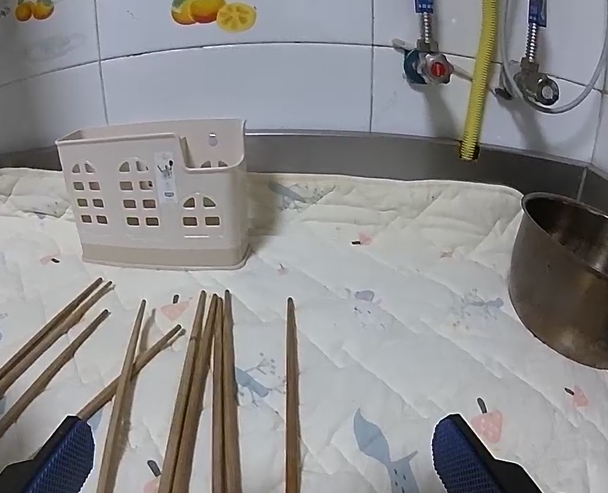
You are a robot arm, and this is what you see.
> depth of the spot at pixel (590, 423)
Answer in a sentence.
The spot at pixel (590, 423) appears at a camera distance of 9 inches.
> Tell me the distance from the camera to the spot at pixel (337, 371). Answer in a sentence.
The spot at pixel (337, 371) sits 12 inches from the camera.
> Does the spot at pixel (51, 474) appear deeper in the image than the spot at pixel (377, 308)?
No
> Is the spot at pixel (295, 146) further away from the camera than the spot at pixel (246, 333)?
Yes
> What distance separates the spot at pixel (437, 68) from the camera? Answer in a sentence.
From the viewpoint of this photo, the spot at pixel (437, 68) is 15 inches away.
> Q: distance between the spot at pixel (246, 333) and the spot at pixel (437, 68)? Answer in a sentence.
The distance of the spot at pixel (246, 333) from the spot at pixel (437, 68) is about 13 inches.
